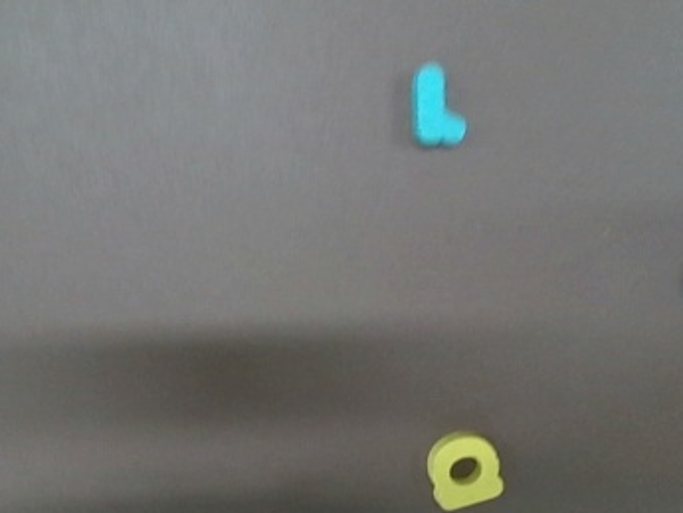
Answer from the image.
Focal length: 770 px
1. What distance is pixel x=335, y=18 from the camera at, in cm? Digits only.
26.1
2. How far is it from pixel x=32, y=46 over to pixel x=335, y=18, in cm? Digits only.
10.1
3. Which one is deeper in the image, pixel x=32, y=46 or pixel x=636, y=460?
pixel x=636, y=460
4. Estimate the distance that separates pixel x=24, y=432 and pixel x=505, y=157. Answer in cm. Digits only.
19.1
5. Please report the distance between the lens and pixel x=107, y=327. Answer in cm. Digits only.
25.3
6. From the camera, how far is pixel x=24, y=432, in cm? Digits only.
24.9
